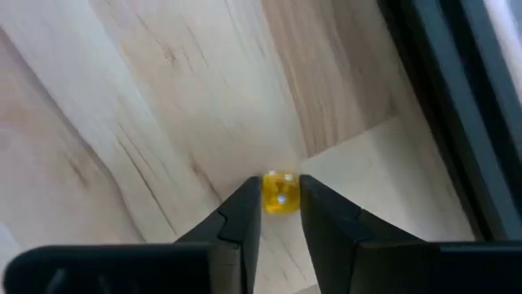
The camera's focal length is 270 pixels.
The Euclidean distance from the gripper fingertips to the tiny translucent yellow die at (x=281, y=189) is 0.006 m.
